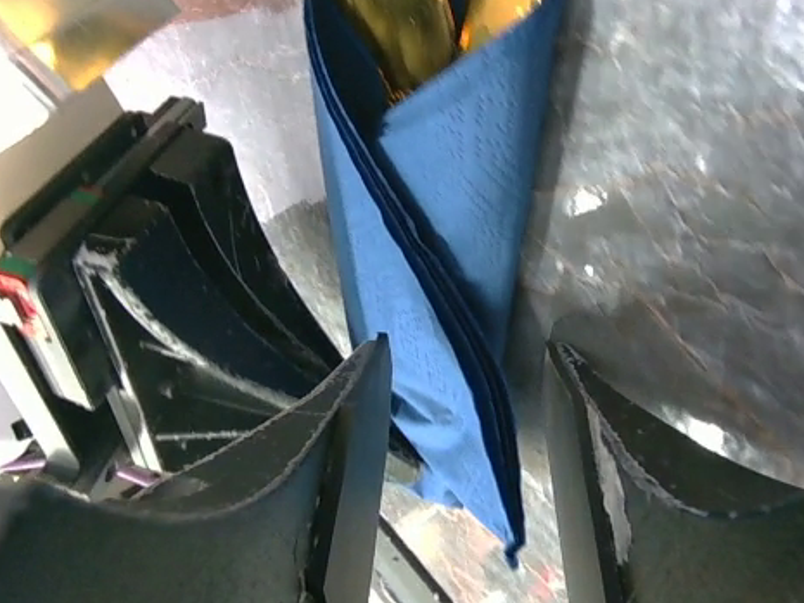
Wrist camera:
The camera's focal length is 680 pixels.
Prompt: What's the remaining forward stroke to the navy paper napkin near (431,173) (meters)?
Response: about 0.021 m

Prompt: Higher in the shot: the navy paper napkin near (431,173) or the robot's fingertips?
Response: the navy paper napkin near (431,173)

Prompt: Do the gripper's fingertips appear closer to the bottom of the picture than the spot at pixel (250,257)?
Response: yes

